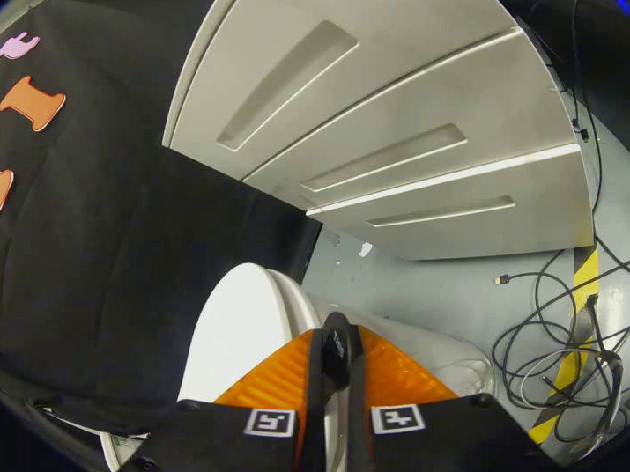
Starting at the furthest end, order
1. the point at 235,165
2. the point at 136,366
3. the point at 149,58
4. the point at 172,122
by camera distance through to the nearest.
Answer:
the point at 136,366
the point at 149,58
the point at 235,165
the point at 172,122

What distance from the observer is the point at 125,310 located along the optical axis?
0.782m

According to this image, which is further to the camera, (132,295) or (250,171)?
(132,295)

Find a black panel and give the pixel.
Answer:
[609, 65]

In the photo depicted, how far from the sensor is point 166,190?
2.667 ft

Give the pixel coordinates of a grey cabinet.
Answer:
[381, 109]

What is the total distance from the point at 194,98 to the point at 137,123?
675mm

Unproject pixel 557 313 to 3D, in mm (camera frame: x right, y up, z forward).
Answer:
(383, -155, 325)

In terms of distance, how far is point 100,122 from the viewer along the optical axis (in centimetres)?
63.1

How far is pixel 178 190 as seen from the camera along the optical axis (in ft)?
2.736

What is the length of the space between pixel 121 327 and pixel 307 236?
82.1 cm

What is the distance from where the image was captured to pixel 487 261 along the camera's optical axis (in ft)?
1.633

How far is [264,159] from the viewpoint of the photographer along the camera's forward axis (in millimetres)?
345

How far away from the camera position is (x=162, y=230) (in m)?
0.828

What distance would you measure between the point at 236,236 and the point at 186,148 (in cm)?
63.6

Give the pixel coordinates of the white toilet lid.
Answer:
[234, 328]

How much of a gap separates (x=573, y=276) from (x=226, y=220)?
0.962m

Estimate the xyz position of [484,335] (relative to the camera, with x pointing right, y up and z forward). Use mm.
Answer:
(302, -216, 431)

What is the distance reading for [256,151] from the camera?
0.327 meters

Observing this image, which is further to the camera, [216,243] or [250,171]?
[216,243]
